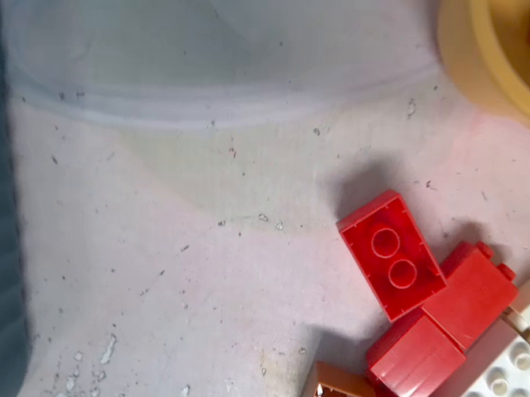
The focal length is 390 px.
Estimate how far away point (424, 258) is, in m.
0.18
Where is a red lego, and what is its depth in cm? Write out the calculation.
Position in the image: (380, 232)
Edges: (362, 272), (422, 237)
Size in the image = sqrt((422 - 362)^2 + (272 - 237)^2) = 69 px
True size: about 3.2 cm
Distance = focal length * true size / size in the image = 390 * 3.2 / 69 = 18.1 cm
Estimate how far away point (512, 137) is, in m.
0.19
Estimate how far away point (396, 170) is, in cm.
19.5
